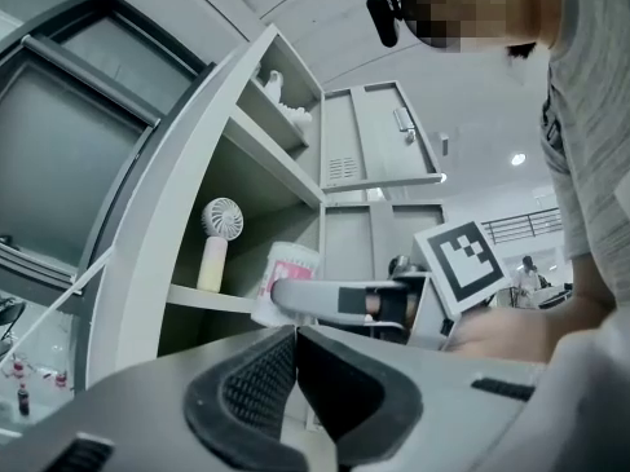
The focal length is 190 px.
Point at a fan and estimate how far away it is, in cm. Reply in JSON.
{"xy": [221, 215], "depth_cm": 25.9}
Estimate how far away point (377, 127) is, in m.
0.461
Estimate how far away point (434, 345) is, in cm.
10.2
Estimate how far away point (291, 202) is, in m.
0.469
